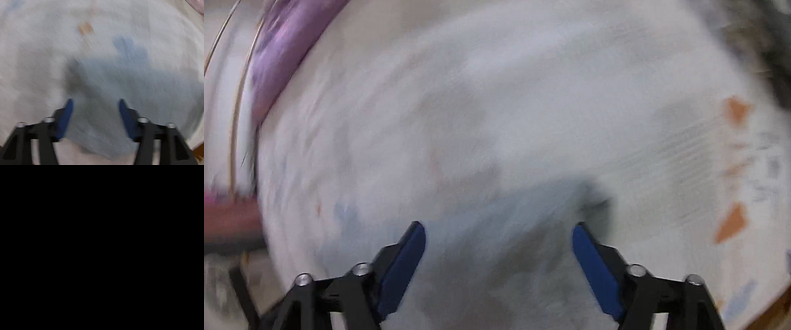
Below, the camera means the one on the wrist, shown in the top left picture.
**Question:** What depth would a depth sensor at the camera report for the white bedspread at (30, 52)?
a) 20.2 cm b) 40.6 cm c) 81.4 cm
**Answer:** a

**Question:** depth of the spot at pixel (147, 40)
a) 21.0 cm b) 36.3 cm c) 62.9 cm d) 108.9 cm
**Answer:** a

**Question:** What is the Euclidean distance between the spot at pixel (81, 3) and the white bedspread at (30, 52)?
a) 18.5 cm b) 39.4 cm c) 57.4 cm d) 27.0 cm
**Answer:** a

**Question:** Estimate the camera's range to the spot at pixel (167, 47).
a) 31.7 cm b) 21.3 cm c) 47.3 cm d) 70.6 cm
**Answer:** b

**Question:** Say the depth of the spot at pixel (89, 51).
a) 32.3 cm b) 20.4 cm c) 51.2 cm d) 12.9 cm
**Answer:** b

